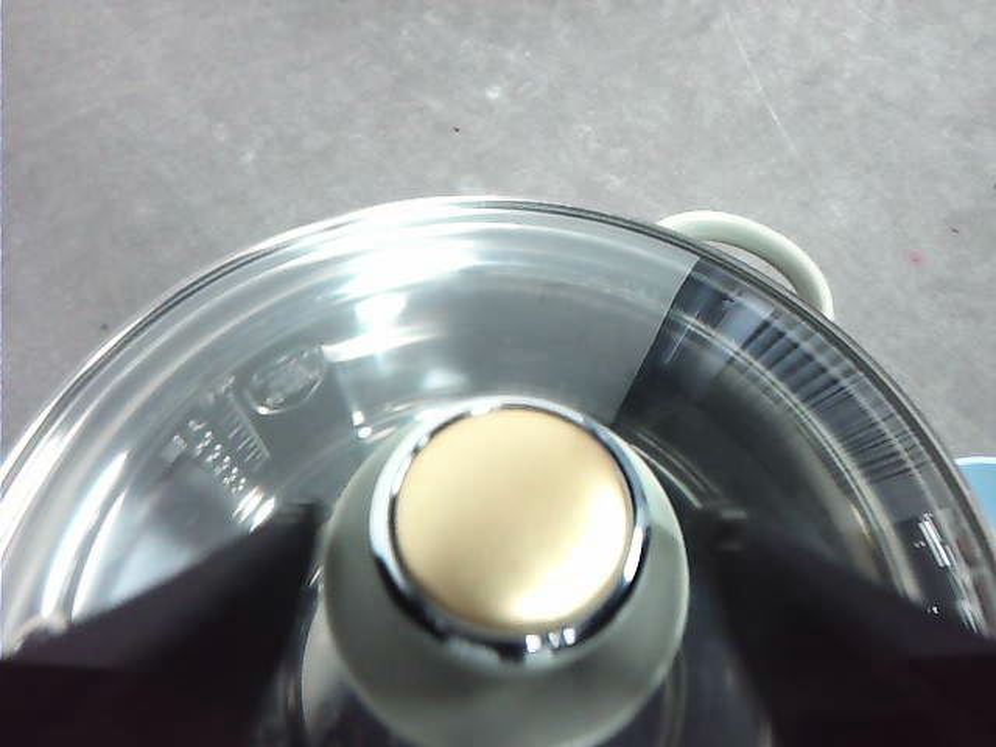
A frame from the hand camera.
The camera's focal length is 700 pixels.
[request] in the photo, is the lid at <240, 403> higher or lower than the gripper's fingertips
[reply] The lid at <240, 403> is higher in the photo.
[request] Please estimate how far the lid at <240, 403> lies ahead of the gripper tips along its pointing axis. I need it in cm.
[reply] Something like 7.4 cm.
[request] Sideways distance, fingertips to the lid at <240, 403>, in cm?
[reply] That's 7.8 cm to the left.
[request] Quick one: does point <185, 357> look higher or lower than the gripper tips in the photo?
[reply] In the photo, point <185, 357> appears higher than the gripper tips.
